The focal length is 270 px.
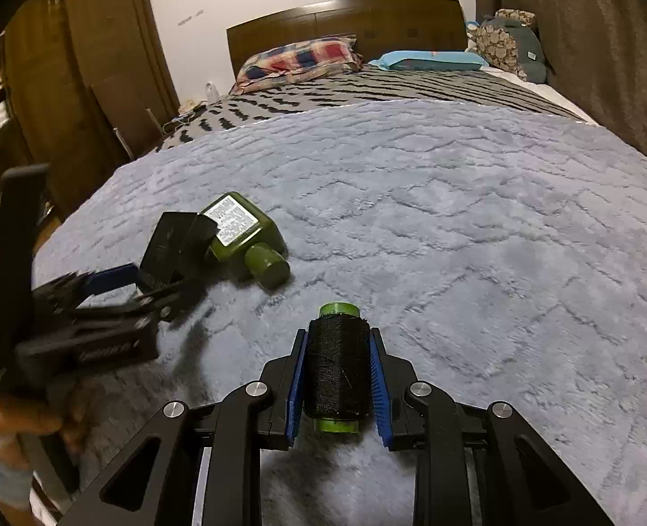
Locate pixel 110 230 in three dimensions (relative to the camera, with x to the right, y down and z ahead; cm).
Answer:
(-32.6, -5.2, 32.5)

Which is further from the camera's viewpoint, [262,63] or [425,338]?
[262,63]

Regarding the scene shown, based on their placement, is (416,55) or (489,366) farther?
(416,55)

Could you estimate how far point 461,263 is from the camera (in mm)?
155

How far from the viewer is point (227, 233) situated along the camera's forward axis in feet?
0.619

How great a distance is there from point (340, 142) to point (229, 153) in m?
0.201

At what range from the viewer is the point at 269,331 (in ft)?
0.502

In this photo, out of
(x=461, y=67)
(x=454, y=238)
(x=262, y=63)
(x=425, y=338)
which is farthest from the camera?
(x=262, y=63)

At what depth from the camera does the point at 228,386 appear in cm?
13.1

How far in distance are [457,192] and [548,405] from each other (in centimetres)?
18.5

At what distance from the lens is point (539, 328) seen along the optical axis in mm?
108

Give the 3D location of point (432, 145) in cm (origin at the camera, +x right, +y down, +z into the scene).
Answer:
(12.8, -14.1, 28.8)

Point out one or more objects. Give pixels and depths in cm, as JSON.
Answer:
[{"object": "grey plush blanket", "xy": [469, 246], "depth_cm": 16.3}, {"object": "green plastic core", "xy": [337, 370], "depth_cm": 9.8}]

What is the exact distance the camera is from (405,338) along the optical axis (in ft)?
0.423

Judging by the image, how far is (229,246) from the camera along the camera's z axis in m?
0.179

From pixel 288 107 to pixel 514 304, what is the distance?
79.1 centimetres

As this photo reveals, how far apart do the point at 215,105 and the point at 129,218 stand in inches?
45.93

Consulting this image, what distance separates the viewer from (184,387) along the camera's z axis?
13.5cm
